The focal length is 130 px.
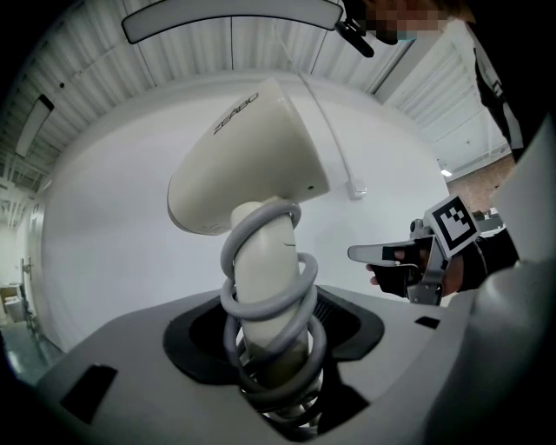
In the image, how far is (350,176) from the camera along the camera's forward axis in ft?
1.945

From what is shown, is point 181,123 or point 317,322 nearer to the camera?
point 317,322

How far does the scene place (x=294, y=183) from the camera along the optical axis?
9.0 cm

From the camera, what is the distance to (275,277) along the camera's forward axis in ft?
0.256

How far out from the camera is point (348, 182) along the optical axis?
1.864 feet

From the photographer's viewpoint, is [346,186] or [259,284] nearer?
[259,284]

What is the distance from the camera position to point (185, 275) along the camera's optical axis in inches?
16.62

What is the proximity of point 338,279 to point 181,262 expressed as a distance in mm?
642

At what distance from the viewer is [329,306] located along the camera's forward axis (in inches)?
2.94

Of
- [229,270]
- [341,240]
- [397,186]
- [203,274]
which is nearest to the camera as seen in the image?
[229,270]

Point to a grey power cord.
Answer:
[261, 308]

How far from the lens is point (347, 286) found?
0.507m

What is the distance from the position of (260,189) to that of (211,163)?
4.0 cm

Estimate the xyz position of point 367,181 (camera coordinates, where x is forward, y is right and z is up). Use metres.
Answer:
(0.620, 0.495, 0.229)

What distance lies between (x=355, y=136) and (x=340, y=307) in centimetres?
96.9

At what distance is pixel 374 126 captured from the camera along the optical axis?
2.473 feet

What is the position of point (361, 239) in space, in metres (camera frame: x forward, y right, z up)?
(0.552, 0.395, -0.078)

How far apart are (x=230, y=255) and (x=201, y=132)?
740 millimetres
